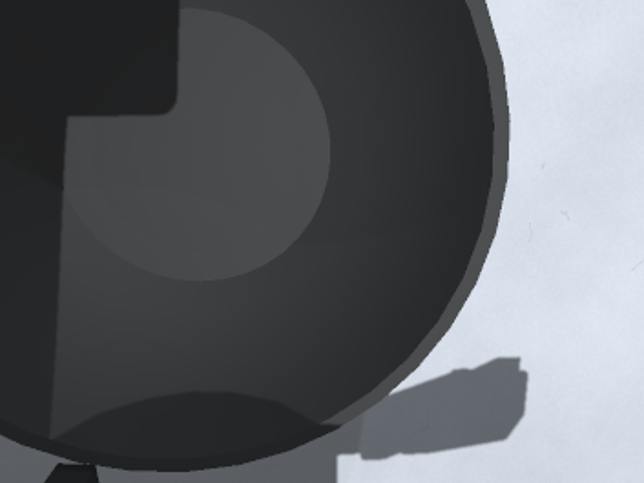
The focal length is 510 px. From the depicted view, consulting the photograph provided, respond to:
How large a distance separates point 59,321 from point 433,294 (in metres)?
0.08

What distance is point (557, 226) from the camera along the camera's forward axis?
138mm

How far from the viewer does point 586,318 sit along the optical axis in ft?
0.48

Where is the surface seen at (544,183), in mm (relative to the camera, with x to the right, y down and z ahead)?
(59, -15, 134)

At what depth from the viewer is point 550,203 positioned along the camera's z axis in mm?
136

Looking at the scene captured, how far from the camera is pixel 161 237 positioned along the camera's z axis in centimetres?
12.0

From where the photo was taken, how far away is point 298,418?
0.10m

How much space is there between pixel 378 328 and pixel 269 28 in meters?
0.07

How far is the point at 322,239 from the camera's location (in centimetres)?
12.2

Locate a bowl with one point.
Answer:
(168, 159)

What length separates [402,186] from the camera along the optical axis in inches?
4.35

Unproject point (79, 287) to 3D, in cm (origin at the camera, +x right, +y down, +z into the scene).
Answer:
(-5.4, 1.0, 11.4)

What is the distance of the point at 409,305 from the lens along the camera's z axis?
105 millimetres
